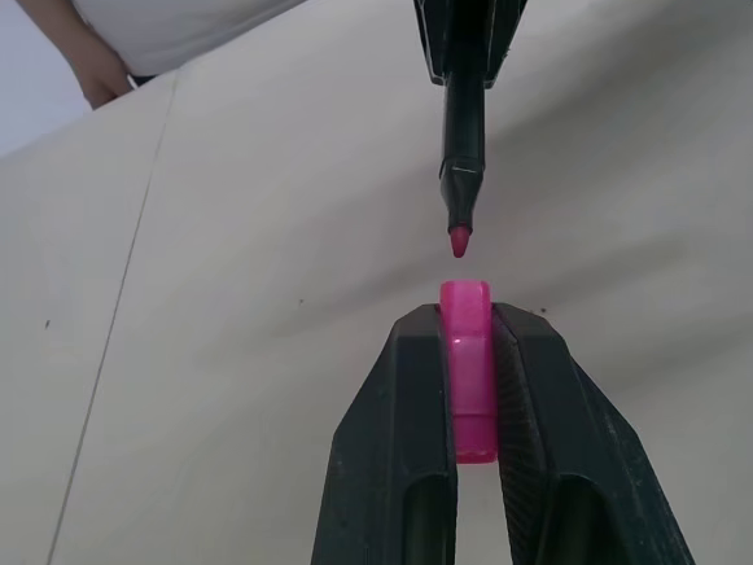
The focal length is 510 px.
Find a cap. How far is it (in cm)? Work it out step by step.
Pixel: (465, 357)
Endpoints: (463, 280), (474, 463)
Apparent size = √((474 - 463)² + (463 - 280)²) = 183 px
Physical size ≈ 3.2 cm
Distance = focal length × physical size / apparent size = 510 × 3.2 / 183 = 8.9 cm
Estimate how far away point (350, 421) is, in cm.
6.8
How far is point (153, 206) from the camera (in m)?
0.36
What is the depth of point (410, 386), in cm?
7.0
